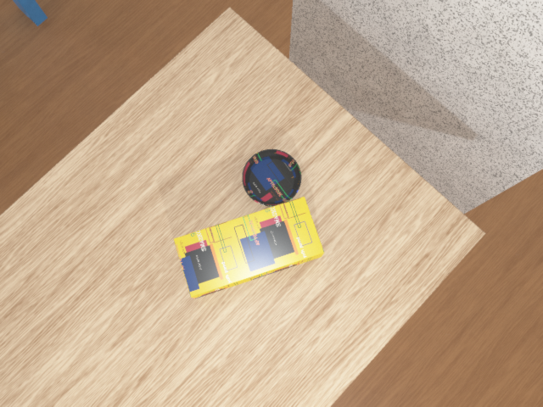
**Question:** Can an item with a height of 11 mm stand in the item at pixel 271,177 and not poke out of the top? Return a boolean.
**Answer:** True

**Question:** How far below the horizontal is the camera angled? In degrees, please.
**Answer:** Around 77 degrees.

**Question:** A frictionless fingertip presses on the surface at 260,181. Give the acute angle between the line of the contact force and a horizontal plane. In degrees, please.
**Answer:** Around 90 degrees.

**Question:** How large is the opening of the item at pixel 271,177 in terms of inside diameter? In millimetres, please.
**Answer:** Around 100 mm.

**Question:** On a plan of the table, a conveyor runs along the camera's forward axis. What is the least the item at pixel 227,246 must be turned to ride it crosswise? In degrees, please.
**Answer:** Around 18 degrees.

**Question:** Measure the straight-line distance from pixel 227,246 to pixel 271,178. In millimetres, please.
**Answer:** Around 156 mm.

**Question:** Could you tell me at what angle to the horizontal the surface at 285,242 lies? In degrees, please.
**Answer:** Around 0 degrees.

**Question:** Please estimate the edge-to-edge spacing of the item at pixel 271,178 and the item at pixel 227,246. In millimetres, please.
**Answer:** Around 5 mm.

